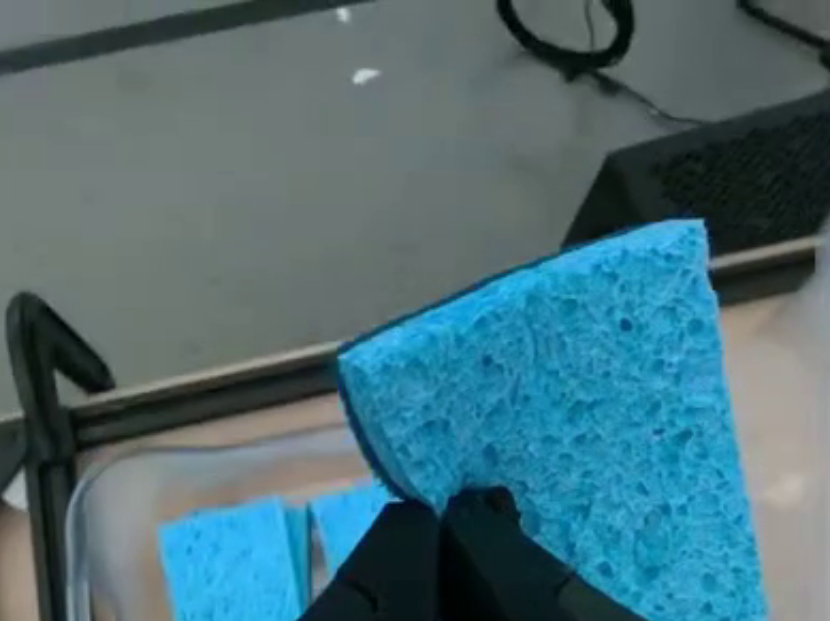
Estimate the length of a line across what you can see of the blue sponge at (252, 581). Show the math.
True size ≈ 6.7 cm
Edge pixels: (168, 597), (307, 571)
Size in the image = √((307 - 168)² + (597 - 571)²) = 141 px
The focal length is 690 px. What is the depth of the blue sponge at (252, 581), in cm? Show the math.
Distance from the camera = focal length × true size / size in the image = 690 × 6.7 / 141 = 32.8 cm
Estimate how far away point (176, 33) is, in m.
1.532
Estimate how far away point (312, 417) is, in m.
0.391
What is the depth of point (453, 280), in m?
1.331
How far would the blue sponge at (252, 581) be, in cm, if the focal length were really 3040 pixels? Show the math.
Distance from the camera = focal length × true size / size in the image = 3040 × 6.7 / 141 = 144.5 cm
